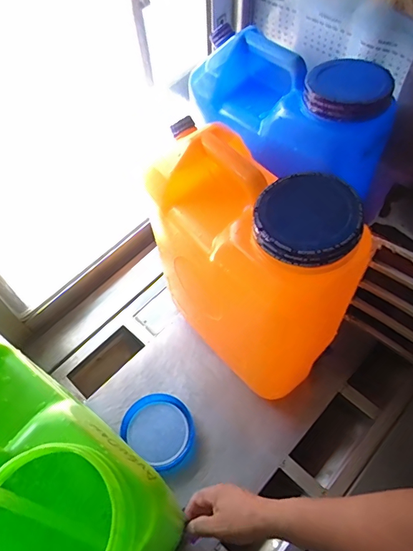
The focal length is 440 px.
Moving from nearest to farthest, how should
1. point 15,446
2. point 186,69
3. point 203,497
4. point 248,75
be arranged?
1. point 15,446
2. point 203,497
3. point 248,75
4. point 186,69

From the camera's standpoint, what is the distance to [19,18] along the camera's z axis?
4.156 feet

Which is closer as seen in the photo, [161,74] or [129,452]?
[129,452]

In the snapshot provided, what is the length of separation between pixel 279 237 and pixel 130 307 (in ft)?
1.521

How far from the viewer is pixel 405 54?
1.971ft

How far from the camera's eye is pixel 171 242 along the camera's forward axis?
625mm

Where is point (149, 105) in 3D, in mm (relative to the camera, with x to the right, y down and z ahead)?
(-167, -498, 1285)

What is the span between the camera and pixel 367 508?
0.437 metres

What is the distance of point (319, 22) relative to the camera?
2.249 feet

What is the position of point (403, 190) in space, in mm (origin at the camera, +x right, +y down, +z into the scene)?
(299, -129, 667)

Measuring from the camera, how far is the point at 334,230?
18.10 inches

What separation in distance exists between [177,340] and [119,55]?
852 millimetres

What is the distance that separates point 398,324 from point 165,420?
42.9cm

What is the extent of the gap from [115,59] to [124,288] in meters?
0.754

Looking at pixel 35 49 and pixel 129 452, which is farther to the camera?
pixel 35 49

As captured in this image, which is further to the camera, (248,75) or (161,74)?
(161,74)

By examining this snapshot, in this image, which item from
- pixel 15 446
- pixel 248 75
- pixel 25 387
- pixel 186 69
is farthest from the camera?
pixel 186 69

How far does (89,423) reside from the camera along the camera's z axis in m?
0.413

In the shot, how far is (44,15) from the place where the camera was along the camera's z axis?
4.069 ft

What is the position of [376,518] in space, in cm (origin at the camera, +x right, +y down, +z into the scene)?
(16.5, 23.6, 42.5)

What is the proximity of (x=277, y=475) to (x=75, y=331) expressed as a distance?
1.501 ft

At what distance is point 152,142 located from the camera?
1391 mm

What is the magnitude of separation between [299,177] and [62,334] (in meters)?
0.601
